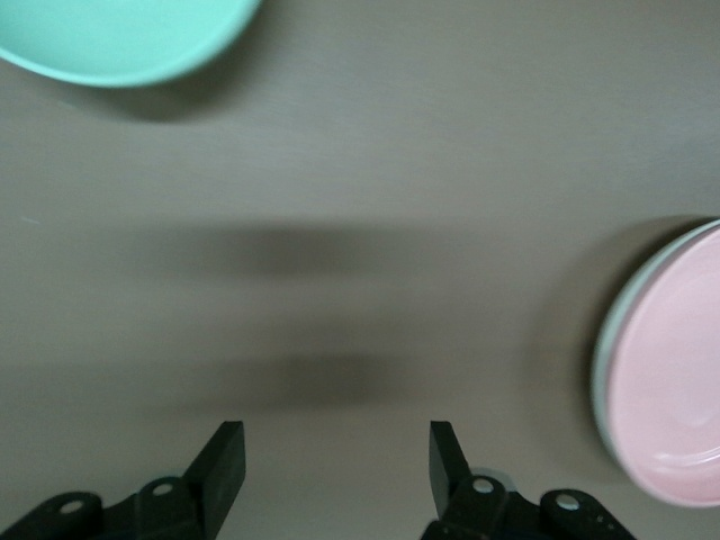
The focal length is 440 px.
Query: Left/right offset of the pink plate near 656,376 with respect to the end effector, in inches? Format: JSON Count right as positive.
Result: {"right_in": 8.4}
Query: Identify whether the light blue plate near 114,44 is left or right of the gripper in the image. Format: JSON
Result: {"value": "left"}
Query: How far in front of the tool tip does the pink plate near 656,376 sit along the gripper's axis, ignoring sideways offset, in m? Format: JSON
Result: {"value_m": 0.134}
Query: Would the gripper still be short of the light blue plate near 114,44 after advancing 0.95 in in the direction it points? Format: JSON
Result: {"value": true}
